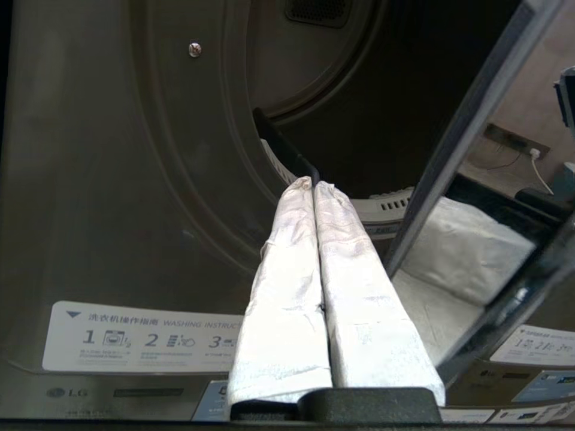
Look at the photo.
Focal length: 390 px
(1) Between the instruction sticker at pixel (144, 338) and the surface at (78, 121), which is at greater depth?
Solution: instruction sticker at pixel (144, 338)
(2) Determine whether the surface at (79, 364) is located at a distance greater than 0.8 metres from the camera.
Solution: No
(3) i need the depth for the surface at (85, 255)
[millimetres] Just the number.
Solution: 329
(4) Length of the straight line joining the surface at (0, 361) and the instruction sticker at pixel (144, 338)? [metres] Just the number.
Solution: 0.131
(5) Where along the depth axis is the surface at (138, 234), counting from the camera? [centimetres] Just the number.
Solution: 33.7
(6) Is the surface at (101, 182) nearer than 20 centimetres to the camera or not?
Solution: No
